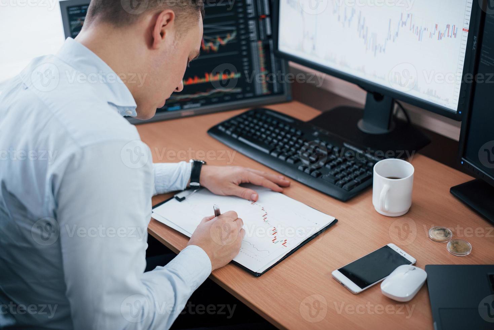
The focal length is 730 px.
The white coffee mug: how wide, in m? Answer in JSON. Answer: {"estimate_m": 0.07}
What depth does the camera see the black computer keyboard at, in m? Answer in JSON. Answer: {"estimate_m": 1.48}
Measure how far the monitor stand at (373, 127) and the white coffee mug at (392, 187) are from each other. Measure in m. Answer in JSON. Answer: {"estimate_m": 0.31}
